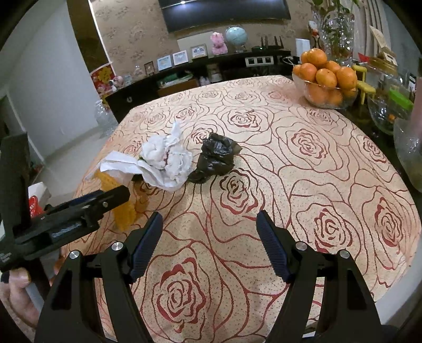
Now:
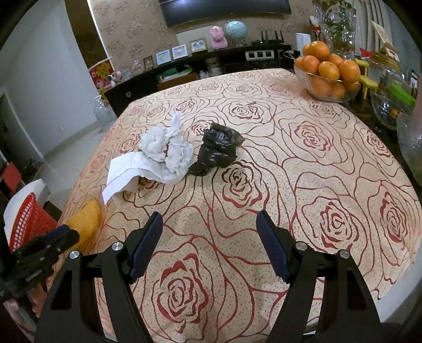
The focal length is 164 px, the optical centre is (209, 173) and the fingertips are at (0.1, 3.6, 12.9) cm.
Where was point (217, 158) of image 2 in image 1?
[215, 167]
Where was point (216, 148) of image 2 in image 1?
[214, 157]
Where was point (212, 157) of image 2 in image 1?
[210, 166]
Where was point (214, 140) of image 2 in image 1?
[212, 150]
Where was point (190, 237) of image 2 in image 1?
[189, 242]
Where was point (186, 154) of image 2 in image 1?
[185, 162]
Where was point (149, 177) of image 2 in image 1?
[150, 184]
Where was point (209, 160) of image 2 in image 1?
[208, 169]
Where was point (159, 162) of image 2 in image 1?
[160, 170]
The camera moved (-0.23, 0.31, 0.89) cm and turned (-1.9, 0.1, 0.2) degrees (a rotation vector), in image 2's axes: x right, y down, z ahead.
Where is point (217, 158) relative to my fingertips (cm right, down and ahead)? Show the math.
In image 1: (215, 167)
Lens distortion: small
Without the rotation = (215, 167) rotated by (1.9, -0.1, -0.2) degrees = (215, 162)
Parallax in y = 162 - 158 = 4 px, too small to triangulate
Estimated depth ≈ 19.7 cm
Right of the camera = (x - centre x) * depth / focal length = (217 - 209) * 19.7 / 164 = 1.0 cm
Down from the camera = (y - centre y) * depth / focal length = (158 - 173) * 19.7 / 164 = -1.8 cm
Offset = (right, down, depth) - fingertips = (1.0, -1.8, 19.7) - (0.1, 3.6, 12.9) = (0.9, -5.4, 6.8) cm
Between the fingers? no
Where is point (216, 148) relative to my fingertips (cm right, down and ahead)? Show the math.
In image 1: (214, 157)
Lens distortion: small
Without the rotation = (214, 157) rotated by (1.9, -0.1, -0.2) degrees = (214, 151)
Parallax in y = 151 - 148 = 3 px, too small to triangulate
Estimated depth ≈ 19.0 cm
Right of the camera = (x - centre x) * depth / focal length = (216 - 209) * 19.0 / 164 = 0.8 cm
Down from the camera = (y - centre y) * depth / focal length = (148 - 173) * 19.0 / 164 = -2.9 cm
Offset = (right, down, depth) - fingertips = (0.8, -2.9, 19.0) - (0.1, 3.6, 12.9) = (0.7, -6.5, 6.1) cm
Between the fingers? no
